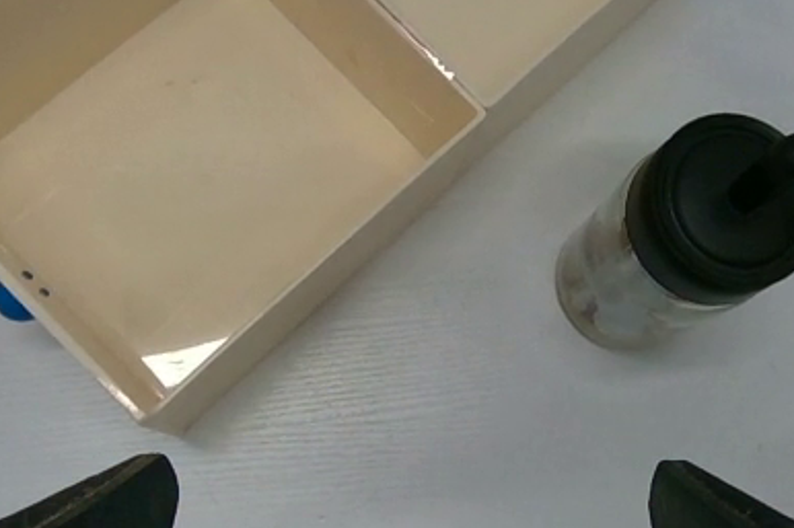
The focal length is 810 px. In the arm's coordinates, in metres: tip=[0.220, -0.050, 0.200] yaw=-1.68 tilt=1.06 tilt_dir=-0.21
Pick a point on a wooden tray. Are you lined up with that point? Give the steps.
Wooden tray: pixel (206, 124)
Going straight down, the gripper lands at: (354, 498)
Offset right in the image ≈ -0.068 m
Offset up in the image ≈ 0.162 m
Image right, in the arm's axes = (cos(yaw), sin(yaw)) = (cos(-1.68), sin(-1.68)) = (-0.109, -0.994)
Image up, in the arm's axes = (-sin(yaw), cos(yaw)) = (0.994, -0.109)
Move = offset right × image right + offset up × image up = -0.068 × (-0.109, -0.994) + 0.162 × (0.994, -0.109) = (0.168, 0.050) m
Goal = tip + move = (0.220, -0.050) + (0.168, 0.050) = (0.388, 0.000) m
Length of the move = √(0.168² + 0.050²) = 0.175 m
Lined up (within 0.02 m)? 0.175 ≥ 0.02, so no
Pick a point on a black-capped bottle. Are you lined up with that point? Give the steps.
Black-capped bottle: pixel (718, 216)
Going straight down, the gripper lands at: (354, 498)
Offset right in the image ≈ 0.109 m
Offset up in the image ≈ 0.088 m
Image right, in the arm's axes = (cos(yaw), sin(yaw)) = (cos(-1.68), sin(-1.68)) = (-0.109, -0.994)
Image up, in the arm's axes = (-sin(yaw), cos(yaw)) = (0.994, -0.109)
Move = offset right × image right + offset up × image up = 0.109 × (-0.109, -0.994) + 0.088 × (0.994, -0.109) = (0.076, -0.118) m
Goal = tip + move = (0.220, -0.050) + (0.076, -0.118) = (0.296, -0.168) m
Length of the move = √(0.076² + (-0.118)²) = 0.140 m
Lined up (within 0.02 m)? 0.140 ≥ 0.02, so no
